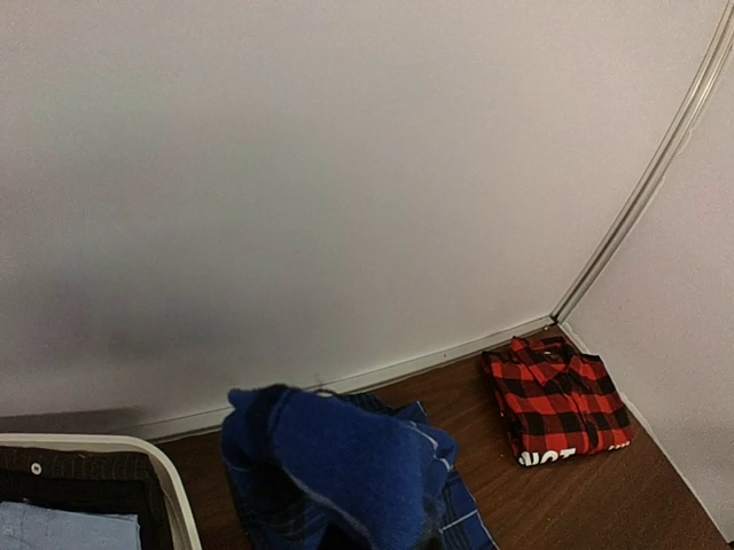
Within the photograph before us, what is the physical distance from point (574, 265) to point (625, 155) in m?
0.258

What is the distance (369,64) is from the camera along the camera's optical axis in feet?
0.843

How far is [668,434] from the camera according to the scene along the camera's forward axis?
595 mm

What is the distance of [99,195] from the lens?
0.220 metres

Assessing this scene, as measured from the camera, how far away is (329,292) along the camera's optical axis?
413 millimetres

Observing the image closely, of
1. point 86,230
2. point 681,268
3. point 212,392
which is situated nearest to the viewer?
point 86,230

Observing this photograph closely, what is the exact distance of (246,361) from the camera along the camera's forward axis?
16.63 inches

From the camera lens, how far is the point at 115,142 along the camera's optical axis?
0.668ft

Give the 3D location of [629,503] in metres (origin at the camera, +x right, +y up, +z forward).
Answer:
(0.419, -0.360, 0.478)

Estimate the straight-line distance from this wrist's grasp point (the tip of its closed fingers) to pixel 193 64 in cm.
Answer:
24.9

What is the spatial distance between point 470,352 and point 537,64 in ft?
1.574

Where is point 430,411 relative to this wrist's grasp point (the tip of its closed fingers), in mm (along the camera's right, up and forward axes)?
(77, -129, 445)

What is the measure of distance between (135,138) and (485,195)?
0.360 meters

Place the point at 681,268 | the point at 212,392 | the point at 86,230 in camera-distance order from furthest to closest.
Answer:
the point at 681,268 > the point at 212,392 > the point at 86,230

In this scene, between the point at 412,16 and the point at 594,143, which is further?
the point at 594,143

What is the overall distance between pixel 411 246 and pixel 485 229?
0.116 metres

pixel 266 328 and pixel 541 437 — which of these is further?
pixel 541 437

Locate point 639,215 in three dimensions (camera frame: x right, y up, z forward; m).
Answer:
(0.532, 0.143, 0.650)

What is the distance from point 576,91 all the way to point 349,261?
0.334 metres

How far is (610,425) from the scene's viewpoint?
0.560 metres

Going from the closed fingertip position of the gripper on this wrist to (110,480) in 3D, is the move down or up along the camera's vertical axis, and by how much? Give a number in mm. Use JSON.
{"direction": "down", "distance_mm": 133}

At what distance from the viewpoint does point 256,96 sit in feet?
0.771

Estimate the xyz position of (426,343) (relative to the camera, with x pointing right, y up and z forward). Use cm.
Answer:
(7.9, -9.1, 61.2)

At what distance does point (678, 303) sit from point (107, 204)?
87.1 cm

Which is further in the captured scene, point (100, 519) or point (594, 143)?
point (594, 143)

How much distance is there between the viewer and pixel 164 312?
319 millimetres

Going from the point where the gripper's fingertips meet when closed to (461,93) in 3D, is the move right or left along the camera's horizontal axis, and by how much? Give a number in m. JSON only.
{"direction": "right", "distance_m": 0.075}
